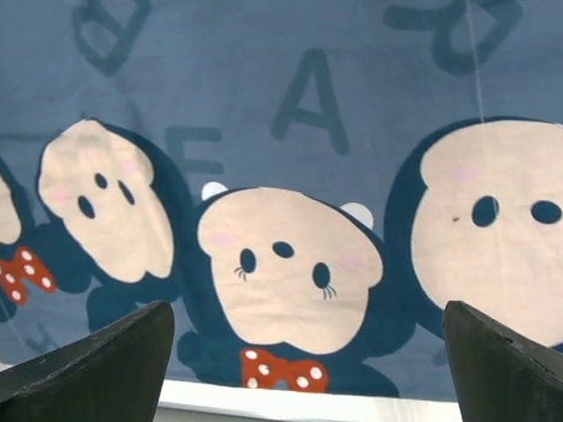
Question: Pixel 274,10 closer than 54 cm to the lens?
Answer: Yes

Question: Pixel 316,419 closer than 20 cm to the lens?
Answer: No

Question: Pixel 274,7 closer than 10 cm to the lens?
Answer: No

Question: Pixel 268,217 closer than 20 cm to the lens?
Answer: No

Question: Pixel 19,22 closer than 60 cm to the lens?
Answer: Yes

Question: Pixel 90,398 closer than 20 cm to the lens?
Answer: Yes

